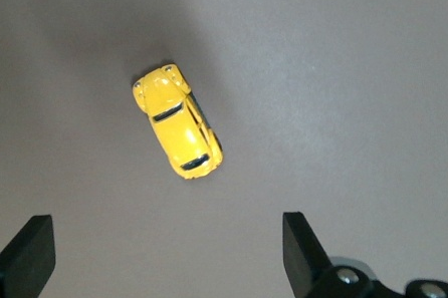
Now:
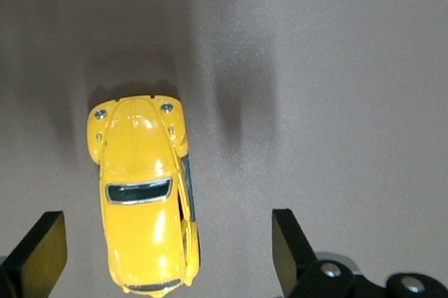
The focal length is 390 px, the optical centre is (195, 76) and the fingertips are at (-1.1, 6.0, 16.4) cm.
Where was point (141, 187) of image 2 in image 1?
[168, 110]
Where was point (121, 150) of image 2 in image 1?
[153, 97]
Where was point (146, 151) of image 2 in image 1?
[166, 93]
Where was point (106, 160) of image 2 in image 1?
[148, 104]
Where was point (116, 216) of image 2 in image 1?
[160, 128]
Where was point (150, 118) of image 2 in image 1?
[163, 78]
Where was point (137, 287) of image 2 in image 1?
[186, 166]
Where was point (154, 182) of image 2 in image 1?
[174, 106]
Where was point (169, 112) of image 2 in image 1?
[170, 70]
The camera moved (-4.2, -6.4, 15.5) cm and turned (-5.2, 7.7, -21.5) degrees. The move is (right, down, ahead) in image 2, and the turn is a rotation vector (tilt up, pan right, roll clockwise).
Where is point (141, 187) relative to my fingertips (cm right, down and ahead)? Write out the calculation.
Same point in image 1: (168, 110)
Lens distortion: small
Without the rotation = (168, 110) rotated by (5.2, -7.7, 21.5) degrees = (112, 53)
Shift in y = 53 - 187 = -134 px
Pixels from centre = 53 - 76 = -23 px
Depth = (focal length · move down - pixels from centre · move ahead) / shift = (390 · (-6.4) - (-23) · 15.5) / (-134) = (-2496 - (-356.5)) / (-134) = -2139.5 / (-134) = 16.0 cm
Right of the camera = (x - centre x) · depth / focal length = (141 - 195) · 16.0 / 390 = -2.2 cm
Down from the camera = (y - centre y) · depth / focal length = (187 - 76) · 16.0 / 390 = 4.6 cm
From the fingertips = (right, down, depth) - fingertips = (-2.2, 4.6, 16.0) - (-1.1, 6.0, 16.4) = (-1.1, -1.4, -0.4) cm
Would the fingertips close on that exact spot? maybe
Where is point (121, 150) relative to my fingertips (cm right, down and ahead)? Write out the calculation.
Same point in image 1: (153, 97)
Lens distortion: small
Without the rotation = (153, 97) rotated by (5.2, -7.7, 21.5) degrees = (102, 35)
Shift in y = 35 - 150 = -115 px
Pixels from centre = 35 - 76 = -41 px
Depth = (focal length · move down - pixels from centre · move ahead) / shift = (390 · (-6.4) - (-41) · 15.5) / (-115) = (-2496 - (-635.5)) / (-115) = -1860.5 / (-115) = 16.2 cm
Right of the camera = (x - centre x) · depth / focal length = (121 - 195) · 16.2 / 390 = -3.1 cm
Down from the camera = (y - centre y) · depth / focal length = (150 - 76) · 16.2 / 390 = 3.1 cm
From the fingertips = (right, down, depth) - fingertips = (-3.1, 3.1, 16.2) - (-1.1, 6.0, 16.4) = (-2.0, -2.9, -0.2) cm
Would the fingertips close on that exact spot? no
